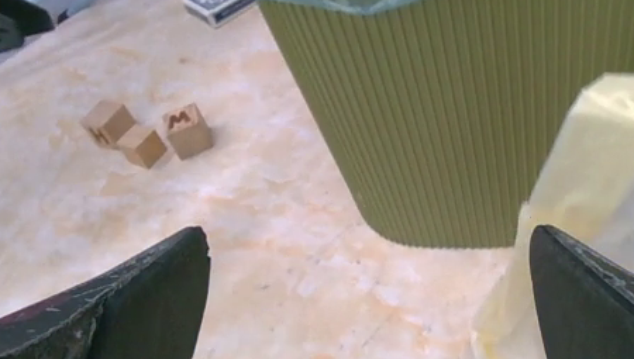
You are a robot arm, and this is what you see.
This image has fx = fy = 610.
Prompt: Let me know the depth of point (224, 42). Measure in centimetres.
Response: 64.3

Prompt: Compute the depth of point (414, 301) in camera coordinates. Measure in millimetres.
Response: 370

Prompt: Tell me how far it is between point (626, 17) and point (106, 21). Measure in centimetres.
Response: 65.6

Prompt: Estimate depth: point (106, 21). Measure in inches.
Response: 29.8

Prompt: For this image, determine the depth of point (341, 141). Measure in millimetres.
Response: 339

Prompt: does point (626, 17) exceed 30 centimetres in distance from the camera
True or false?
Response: false

